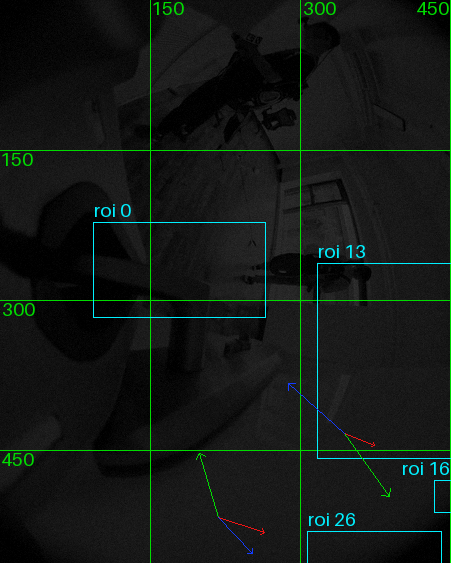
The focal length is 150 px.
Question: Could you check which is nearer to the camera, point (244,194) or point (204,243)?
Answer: point (204,243)

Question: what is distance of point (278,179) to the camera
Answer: 3.29 m

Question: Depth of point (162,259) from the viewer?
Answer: 1.06 m

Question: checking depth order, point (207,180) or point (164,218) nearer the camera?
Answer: point (164,218)

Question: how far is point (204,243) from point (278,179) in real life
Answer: 3.39 m

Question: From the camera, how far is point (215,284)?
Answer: 1.56 m

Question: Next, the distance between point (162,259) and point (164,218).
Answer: 0.32 m

